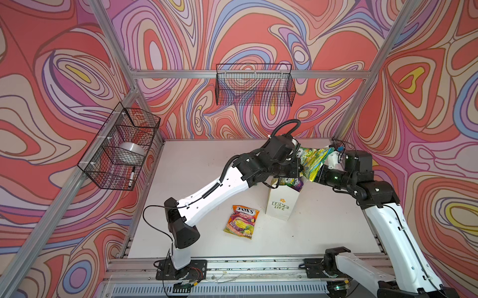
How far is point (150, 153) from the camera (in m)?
1.159
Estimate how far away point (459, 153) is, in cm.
56.1
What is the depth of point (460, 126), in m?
0.553
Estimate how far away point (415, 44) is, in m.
0.711
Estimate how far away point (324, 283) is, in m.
0.721
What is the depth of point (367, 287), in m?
0.505
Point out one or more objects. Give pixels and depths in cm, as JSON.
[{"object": "orange fruits candy bag", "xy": [241, 220], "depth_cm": 84.7}, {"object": "silver tape roll", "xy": [133, 147], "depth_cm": 75.1}, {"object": "aluminium front rail", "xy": [117, 270], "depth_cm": 75.6}]
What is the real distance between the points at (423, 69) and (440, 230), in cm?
57.6
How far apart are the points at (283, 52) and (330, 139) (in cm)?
70.8
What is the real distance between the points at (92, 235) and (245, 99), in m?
0.941
